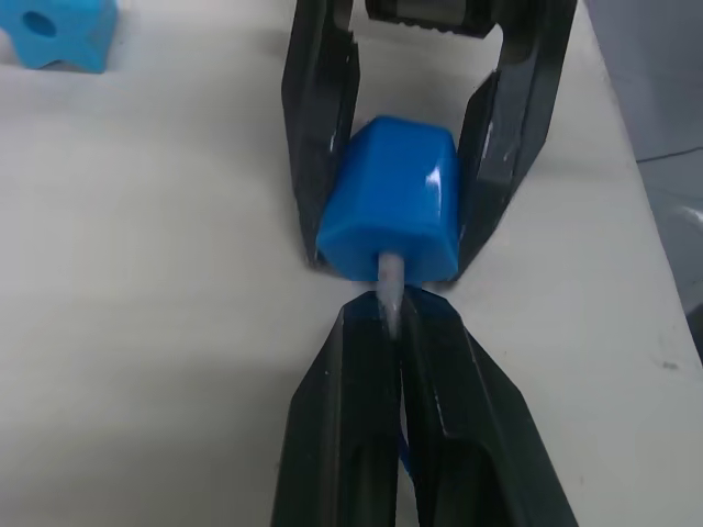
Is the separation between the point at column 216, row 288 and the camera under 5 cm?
nope
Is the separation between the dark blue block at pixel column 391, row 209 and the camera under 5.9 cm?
nope
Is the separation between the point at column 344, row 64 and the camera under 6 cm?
nope
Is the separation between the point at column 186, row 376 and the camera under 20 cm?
yep
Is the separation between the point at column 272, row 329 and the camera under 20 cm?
yep
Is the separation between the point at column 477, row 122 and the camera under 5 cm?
nope
